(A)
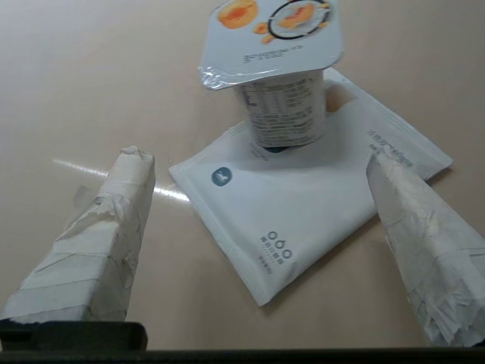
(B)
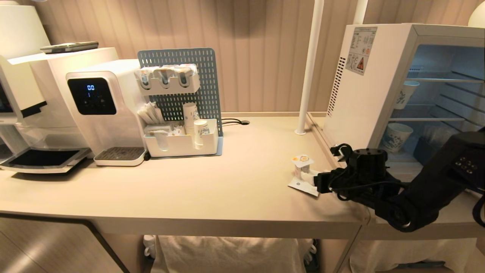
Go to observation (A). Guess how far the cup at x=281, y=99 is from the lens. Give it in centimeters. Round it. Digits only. 16
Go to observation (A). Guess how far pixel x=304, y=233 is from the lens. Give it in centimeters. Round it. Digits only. 17
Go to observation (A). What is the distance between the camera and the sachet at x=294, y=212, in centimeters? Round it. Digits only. 18
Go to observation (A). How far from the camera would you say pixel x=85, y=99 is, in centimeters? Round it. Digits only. 25
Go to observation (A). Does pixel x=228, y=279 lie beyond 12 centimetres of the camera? yes
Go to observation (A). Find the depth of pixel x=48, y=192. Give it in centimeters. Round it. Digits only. 22
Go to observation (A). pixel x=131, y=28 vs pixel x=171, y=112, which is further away pixel x=131, y=28
